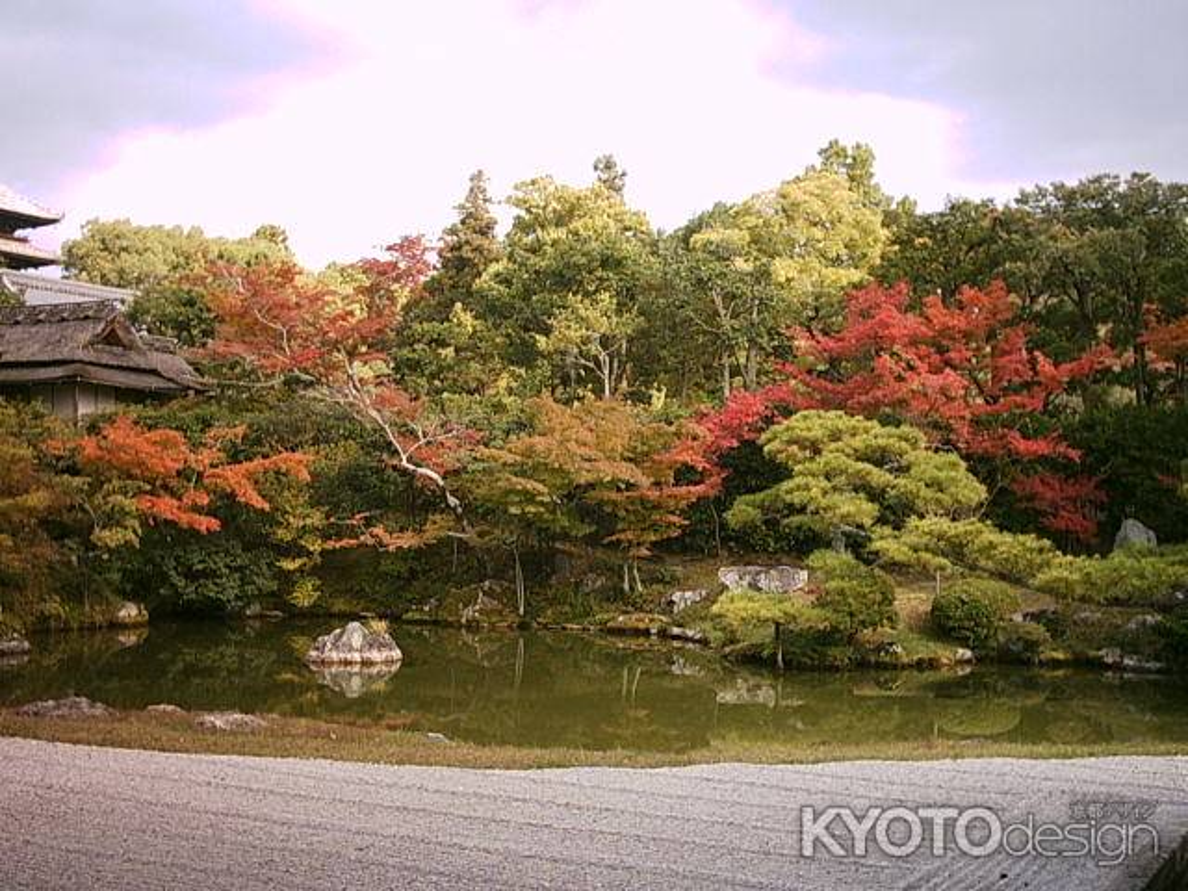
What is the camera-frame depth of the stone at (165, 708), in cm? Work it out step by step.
Edge pixels: (145, 708), (185, 710)
Real size across the line of sight ≈ 31.7 cm
Size in the image = √((185 − 145)² + (710 − 708)²) = 40 px
Focal length ≈ 1190 px
Distance = focal length × real size ÷ size in the image = 1190 × 31.7 ÷ 40 = 943.1 cm
